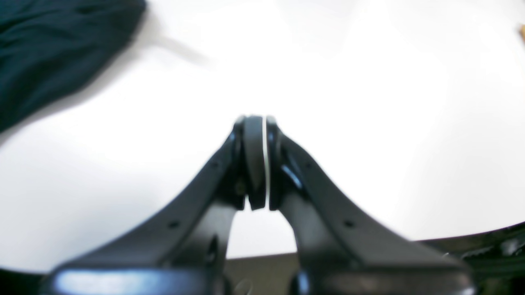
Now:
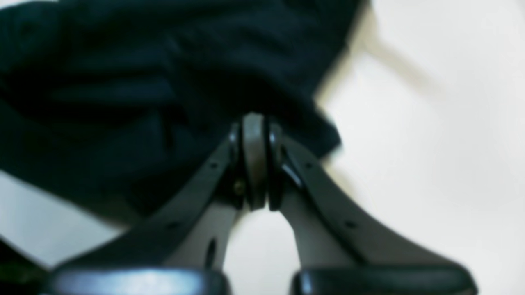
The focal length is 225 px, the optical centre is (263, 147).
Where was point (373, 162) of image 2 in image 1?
[192, 98]
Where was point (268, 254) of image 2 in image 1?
[107, 193]
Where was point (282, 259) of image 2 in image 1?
[122, 194]
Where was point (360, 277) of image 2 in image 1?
on the gripper
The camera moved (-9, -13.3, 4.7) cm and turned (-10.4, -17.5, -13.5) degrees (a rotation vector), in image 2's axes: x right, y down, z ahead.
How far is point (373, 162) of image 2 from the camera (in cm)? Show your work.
Match in image 1: (192, 98)
Lens distortion: small
Without the rotation = (192, 98) rotated by (10.4, 17.5, 13.5) degrees = (279, 48)
Shift in y = 48 − 162 = -114 px
Pixels from centre = 48 − 147 = -99 px
Depth = (focal length × move down − pixels from centre × move ahead) ÷ shift = (225 × (-13.3) − (-99) × 4.7) ÷ (-114) = (-2992.5 − (-465.3)) ÷ (-114) = -2527.2 ÷ (-114) = 22.2 cm
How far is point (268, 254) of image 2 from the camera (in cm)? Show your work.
Match in image 1: (107, 193)
Lens distortion: small
Without the rotation = (107, 193) rotated by (10.4, 17.5, 13.5) degrees = (193, 123)
Shift in y = 123 − 254 = -131 px
Pixels from centre = 123 − 147 = -24 px
Depth = (focal length × move down − pixels from centre × move ahead) ÷ shift = (225 × (-13.3) − (-24) × 4.7) ÷ (-131) = (-2992.5 − (-112.8)) ÷ (-131) = -2879.7 ÷ (-131) = 22.0 cm
